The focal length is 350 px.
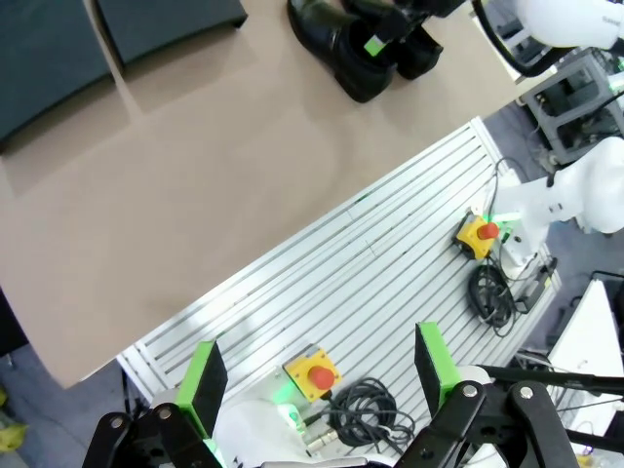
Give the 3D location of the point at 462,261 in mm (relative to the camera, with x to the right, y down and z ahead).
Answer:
(359, 52, 811)

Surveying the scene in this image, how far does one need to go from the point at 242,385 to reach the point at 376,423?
28.9 centimetres

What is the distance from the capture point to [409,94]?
0.652m

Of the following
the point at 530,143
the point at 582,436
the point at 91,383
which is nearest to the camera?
the point at 582,436

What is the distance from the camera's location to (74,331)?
0.405 m

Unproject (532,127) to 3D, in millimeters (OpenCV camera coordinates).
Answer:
(1603, -833, 2171)

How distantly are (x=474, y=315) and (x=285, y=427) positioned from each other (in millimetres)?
549

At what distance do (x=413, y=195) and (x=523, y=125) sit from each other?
6.471ft

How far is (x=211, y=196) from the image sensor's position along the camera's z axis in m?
0.498

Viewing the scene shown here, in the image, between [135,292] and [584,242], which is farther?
[584,242]

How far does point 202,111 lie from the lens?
1.667ft

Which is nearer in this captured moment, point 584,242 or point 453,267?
point 453,267

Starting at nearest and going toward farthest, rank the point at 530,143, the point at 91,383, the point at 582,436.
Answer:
the point at 582,436
the point at 91,383
the point at 530,143

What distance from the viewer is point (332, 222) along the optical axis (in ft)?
2.324

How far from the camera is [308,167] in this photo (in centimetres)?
55.6

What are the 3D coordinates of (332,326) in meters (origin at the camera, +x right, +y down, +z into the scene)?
(0.035, 0.168, 0.683)

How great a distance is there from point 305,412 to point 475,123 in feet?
2.816

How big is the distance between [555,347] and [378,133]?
755mm

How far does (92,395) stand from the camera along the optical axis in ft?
3.677

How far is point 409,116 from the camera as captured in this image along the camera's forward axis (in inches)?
25.35

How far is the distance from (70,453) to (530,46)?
3586 mm

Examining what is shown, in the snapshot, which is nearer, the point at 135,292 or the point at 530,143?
the point at 135,292

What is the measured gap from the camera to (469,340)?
2.604 ft
